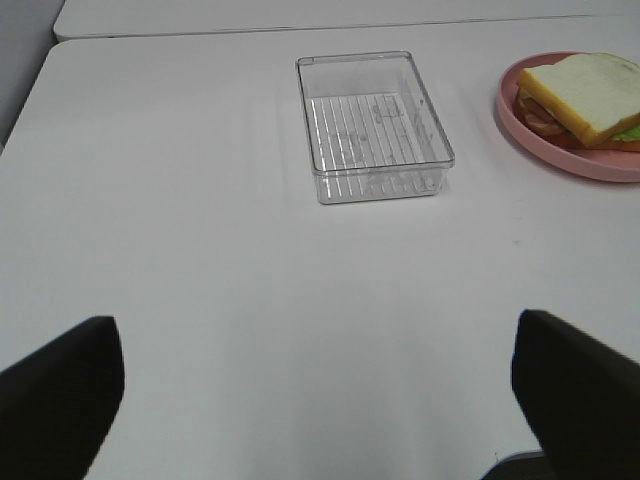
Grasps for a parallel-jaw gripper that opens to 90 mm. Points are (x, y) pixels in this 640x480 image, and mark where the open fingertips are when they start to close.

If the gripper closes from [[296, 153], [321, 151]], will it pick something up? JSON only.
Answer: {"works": true}

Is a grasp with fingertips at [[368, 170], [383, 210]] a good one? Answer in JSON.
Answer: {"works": true}

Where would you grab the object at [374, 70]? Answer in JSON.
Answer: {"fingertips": [[397, 120], [443, 112]]}

